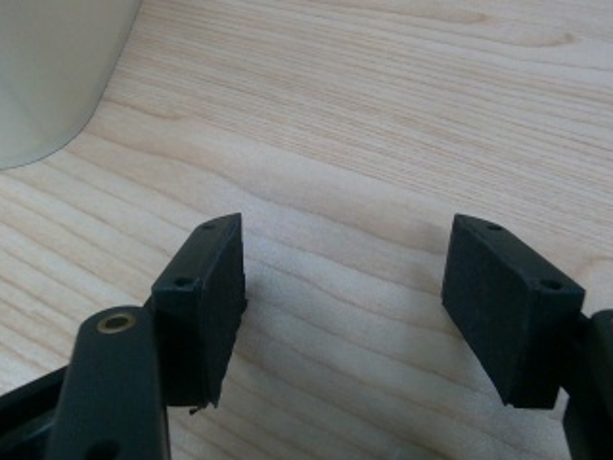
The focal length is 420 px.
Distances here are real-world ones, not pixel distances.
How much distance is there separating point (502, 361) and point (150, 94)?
5.44 inches

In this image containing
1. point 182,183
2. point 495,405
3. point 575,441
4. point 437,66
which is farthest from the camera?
point 437,66

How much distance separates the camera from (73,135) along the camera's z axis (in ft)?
0.453

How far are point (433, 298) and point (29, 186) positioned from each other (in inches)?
4.96

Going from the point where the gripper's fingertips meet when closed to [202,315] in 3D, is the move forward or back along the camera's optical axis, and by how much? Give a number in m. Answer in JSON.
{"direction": "back", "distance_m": 0.046}

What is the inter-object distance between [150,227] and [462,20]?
146 millimetres

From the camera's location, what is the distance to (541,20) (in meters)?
0.168

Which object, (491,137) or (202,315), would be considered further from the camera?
(491,137)

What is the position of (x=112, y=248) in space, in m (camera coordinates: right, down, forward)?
(-0.056, 0.005, 0.119)

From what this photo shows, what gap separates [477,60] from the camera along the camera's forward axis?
0.156 m

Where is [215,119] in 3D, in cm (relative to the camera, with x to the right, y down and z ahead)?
(-3.1, -3.8, 14.3)

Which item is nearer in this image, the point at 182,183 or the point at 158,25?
the point at 182,183

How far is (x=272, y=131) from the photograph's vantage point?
14.0 centimetres

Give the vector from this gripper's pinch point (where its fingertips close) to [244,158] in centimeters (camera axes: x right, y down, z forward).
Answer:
(-2.8, -3.0, 2.2)

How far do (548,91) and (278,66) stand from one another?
0.321 ft

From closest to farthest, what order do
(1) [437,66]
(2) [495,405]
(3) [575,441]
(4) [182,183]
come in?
(3) [575,441]
(2) [495,405]
(4) [182,183]
(1) [437,66]

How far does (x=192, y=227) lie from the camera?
0.122 metres

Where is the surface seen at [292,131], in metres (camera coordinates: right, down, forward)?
(-0.005, -0.033, 0.140)

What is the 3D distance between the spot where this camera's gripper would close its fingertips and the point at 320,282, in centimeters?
0.9

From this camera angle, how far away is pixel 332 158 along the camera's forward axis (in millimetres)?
134

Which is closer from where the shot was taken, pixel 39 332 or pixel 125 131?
pixel 39 332

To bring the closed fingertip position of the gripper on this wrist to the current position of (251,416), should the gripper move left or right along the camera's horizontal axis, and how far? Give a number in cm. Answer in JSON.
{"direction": "left", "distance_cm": 2.1}

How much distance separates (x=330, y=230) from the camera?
4.75 inches

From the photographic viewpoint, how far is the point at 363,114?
14.3 centimetres

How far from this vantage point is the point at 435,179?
0.424 ft

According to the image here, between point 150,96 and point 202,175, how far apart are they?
4.2 centimetres

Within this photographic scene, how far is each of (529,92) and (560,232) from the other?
0.057 meters
